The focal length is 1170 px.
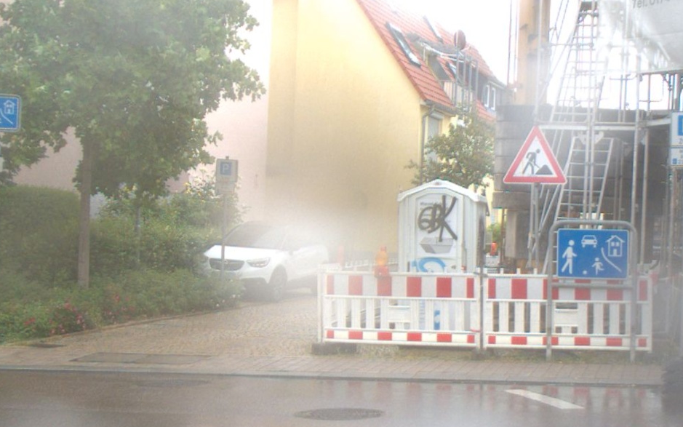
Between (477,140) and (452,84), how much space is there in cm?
653

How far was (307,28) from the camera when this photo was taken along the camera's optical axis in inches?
1656

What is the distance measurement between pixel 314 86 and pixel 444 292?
27504 millimetres

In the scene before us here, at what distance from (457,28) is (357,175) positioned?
14.9 meters

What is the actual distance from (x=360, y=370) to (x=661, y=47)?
17.8 feet

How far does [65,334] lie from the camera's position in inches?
696

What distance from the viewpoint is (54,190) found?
1040 inches

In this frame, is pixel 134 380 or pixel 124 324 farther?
pixel 124 324

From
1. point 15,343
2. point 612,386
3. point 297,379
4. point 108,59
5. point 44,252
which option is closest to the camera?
point 612,386

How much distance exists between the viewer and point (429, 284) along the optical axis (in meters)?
15.2

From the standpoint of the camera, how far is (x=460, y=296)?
49.3 feet

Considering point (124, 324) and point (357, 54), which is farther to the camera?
point (357, 54)

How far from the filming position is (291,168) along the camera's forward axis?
138 feet

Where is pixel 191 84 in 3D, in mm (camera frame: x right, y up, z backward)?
(-2295, 1897, -18481)

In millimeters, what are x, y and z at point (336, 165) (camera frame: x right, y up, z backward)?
(-176, 1613, -41637)

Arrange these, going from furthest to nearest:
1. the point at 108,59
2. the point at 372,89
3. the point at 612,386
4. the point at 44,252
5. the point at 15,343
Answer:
the point at 372,89 → the point at 44,252 → the point at 108,59 → the point at 15,343 → the point at 612,386

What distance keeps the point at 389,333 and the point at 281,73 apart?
95.9 ft

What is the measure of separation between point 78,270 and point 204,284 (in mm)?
2234

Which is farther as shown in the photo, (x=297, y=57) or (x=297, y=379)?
(x=297, y=57)

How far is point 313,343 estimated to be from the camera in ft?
56.6

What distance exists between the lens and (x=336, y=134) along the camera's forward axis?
1639 inches

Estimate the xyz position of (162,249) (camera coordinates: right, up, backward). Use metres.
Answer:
(-3.61, -0.69, -24.26)

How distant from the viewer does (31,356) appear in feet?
51.2
